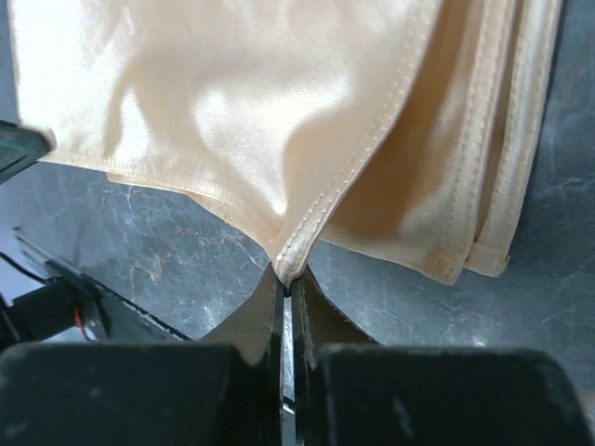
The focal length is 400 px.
**Please report the left/right offset of the cloth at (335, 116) from the gripper. Report lengths in inches. Format: JSON Count right as positive.**
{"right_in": 0.6}

**tcp to the cloth along the approach axis, how far
Report lengths in inches. Format: JSON**
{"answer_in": 1.2}

